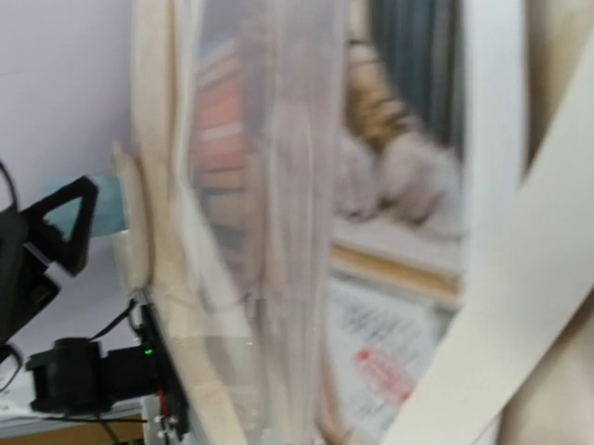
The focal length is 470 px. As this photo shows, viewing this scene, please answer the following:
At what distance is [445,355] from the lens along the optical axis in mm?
126

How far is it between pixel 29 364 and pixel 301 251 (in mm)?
437

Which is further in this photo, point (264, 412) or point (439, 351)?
point (264, 412)

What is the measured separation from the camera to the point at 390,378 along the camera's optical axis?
15.0 cm

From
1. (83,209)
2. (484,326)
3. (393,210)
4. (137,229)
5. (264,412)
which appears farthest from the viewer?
(137,229)

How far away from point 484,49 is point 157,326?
0.529 m

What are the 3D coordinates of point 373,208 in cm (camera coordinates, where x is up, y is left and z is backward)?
(0.5, -2.6, -14.9)

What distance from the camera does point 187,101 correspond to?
1.089 feet

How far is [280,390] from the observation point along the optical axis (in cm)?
23.4

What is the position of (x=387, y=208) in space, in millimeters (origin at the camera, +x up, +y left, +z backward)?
(5, -29, -143)

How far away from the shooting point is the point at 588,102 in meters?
0.082

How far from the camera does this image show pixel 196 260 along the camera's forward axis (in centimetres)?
35.5

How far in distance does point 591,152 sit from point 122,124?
2.089 feet

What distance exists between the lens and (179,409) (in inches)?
18.67

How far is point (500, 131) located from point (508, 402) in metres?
0.067

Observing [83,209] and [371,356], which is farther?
[83,209]

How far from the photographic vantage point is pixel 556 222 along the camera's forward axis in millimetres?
93
